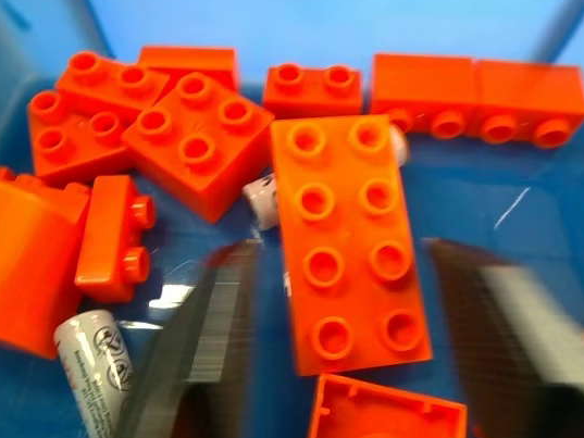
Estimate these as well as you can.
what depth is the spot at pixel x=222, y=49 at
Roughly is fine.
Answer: 14 centimetres
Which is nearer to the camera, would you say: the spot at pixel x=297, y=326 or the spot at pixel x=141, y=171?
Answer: The spot at pixel x=297, y=326
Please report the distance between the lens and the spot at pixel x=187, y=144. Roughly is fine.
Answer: 12 centimetres
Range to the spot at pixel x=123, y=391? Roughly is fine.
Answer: 10 centimetres
